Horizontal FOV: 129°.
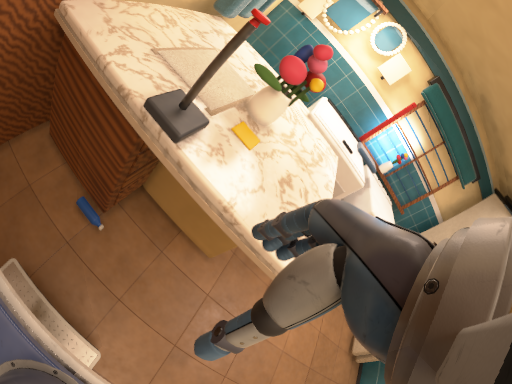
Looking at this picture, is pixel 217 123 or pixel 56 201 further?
pixel 56 201

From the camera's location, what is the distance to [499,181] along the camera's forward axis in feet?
6.455

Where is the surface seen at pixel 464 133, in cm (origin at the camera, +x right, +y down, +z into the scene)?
(260.6, -73.1, 192.6)

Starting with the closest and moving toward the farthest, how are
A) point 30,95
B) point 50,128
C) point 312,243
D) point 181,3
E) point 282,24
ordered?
point 312,243 < point 30,95 < point 50,128 < point 181,3 < point 282,24

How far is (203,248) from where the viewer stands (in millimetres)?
1492

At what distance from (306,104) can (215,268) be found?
88.05 inches

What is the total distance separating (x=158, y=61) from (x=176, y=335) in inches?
55.12

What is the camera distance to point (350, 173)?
5.528ft

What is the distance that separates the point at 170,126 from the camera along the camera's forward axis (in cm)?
56.3

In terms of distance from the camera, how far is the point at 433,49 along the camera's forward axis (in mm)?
1701

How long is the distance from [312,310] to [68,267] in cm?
132.4

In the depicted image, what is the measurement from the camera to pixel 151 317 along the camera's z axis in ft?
3.485

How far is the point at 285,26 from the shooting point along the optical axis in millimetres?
2257

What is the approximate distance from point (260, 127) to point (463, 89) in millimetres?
2858

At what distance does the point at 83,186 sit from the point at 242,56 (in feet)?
4.252

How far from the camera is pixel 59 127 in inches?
35.96

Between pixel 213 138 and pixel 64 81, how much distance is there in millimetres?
845

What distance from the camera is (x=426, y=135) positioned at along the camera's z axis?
90.67 inches

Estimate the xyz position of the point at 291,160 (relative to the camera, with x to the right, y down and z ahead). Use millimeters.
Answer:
(166, -147, 1046)

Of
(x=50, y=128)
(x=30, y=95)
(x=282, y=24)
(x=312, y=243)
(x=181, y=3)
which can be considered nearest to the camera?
(x=312, y=243)

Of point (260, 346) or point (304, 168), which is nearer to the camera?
point (304, 168)

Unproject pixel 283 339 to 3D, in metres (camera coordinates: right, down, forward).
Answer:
(0.228, 1.225, 1.606)

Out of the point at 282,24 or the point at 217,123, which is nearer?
the point at 217,123
